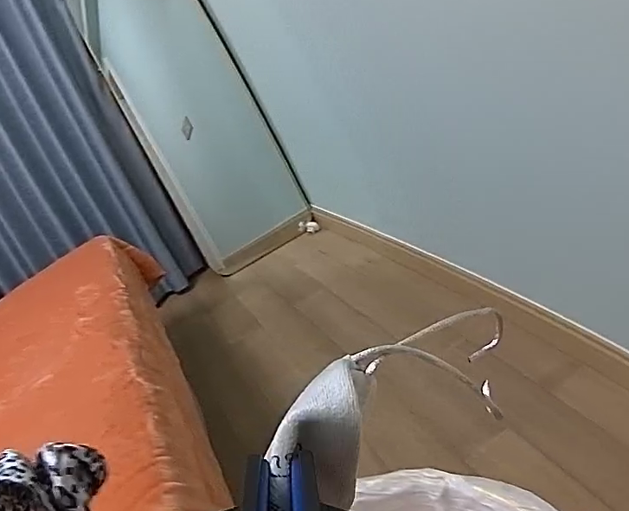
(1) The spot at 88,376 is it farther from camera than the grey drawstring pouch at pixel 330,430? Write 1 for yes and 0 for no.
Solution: 1
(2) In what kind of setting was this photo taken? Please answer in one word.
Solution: Indoors
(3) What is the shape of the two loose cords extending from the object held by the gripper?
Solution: The cords are long, thin and curved, with hooked ends.
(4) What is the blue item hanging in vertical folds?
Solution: A curtain.
